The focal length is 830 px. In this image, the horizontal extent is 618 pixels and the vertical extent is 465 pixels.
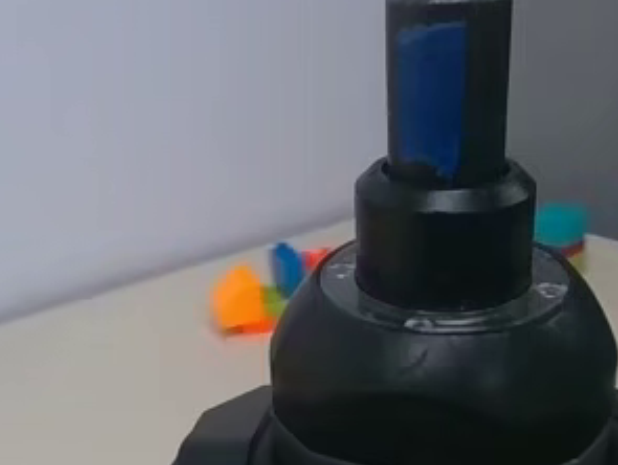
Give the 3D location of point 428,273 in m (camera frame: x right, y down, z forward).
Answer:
(0.010, 0.004, 0.072)

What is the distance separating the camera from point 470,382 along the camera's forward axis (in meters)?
0.07

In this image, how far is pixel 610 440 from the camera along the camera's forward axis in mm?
78

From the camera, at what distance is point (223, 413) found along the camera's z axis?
0.09 m

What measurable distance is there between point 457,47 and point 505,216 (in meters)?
0.01

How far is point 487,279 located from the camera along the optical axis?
7.3 centimetres

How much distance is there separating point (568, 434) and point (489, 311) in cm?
1.3

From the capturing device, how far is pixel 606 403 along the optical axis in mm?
75

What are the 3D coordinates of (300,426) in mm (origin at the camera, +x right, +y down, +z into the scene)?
(-1, 18, 76)

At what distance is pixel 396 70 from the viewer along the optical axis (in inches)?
2.86

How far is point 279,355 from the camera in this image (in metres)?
0.08

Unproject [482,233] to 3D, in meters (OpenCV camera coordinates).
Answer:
(0.015, 0.000, 0.071)

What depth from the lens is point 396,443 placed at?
70 mm

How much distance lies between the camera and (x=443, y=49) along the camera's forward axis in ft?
0.23

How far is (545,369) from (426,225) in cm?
1.6
